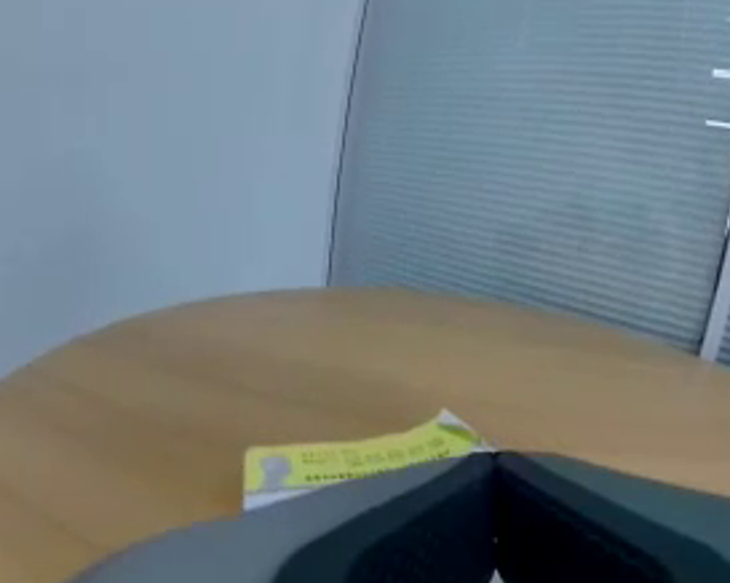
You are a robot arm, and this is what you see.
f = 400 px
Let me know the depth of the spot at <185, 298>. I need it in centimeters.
About 130.4 cm.
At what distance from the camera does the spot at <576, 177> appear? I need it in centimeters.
Maybe 76.0 cm.
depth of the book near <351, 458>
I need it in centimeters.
I'd say 30.6 cm.
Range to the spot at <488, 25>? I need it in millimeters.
Approximately 848 mm.
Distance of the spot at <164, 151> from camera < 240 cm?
Yes.
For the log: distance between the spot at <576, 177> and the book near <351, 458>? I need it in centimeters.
That's roughly 74.4 cm.
